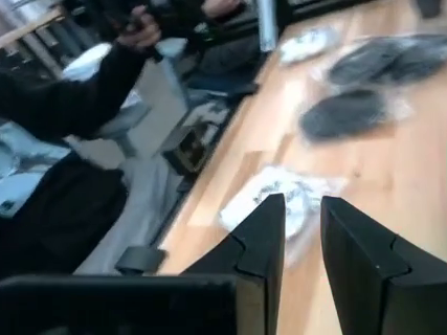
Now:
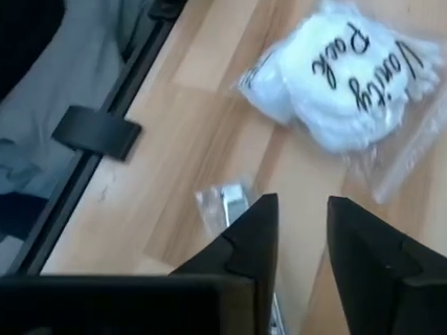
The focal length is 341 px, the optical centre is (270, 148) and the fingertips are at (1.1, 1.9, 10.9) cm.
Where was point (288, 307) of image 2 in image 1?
out of view
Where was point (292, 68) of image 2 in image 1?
[243, 203]
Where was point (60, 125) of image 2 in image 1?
[120, 259]
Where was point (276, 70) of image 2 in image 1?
[235, 206]
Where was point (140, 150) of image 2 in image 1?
[166, 265]
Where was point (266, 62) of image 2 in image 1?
[231, 203]
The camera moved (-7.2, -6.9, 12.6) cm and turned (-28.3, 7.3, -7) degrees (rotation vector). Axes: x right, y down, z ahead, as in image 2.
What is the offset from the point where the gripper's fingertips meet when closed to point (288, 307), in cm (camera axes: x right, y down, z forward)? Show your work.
Same point in image 1: out of view, so can't triangulate
Estimated depth ≈ 15.0 cm
Right of the camera = (x - centre x) * depth / focal length = (288 - 270) * 15.0 / 341 = 0.8 cm
Down from the camera = (y - centre y) * depth / focal length = (307 - 148) * 15.0 / 341 = 7.0 cm
From the fingertips = (right, down, depth) - fingertips = (0.8, 7.0, 15.0) - (1.1, 1.9, 10.9) = (-0.3, 5.1, 4.1) cm
Between the fingers? no
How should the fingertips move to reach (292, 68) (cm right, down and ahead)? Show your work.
Same point in image 1: (243, 203)
Lens distortion: small
Corrected for the turn = (243, 203) rotated by (28.3, -7.3, 7) degrees = (199, 22)
Disparity in x = 199 - 292 = -93 px
Pixels from centre = 199 - 270 = -71 px
Depth = (focal length * move right - pixels from centre * move ahead) / disparity = (341 * (-7.2) - (-71) * 12.6) / (-93) = (-2455.2 - (-894.6)) / (-93) = -1560.6 / (-93) = 16.8 cm
Right of the camera = (x - centre x) * depth / focal length = (292 - 270) * 16.8 / 341 = 1.1 cm
Down from the camera = (y - centre y) * depth / focal length = (68 - 148) * 16.8 / 341 = -3.9 cm
From the fingertips = (right, down, depth) - fingertips = (1.1, -3.9, 16.8) - (1.1, 1.9, 10.9) = (0.0, -5.8, 5.9) cm
Between the fingers? no
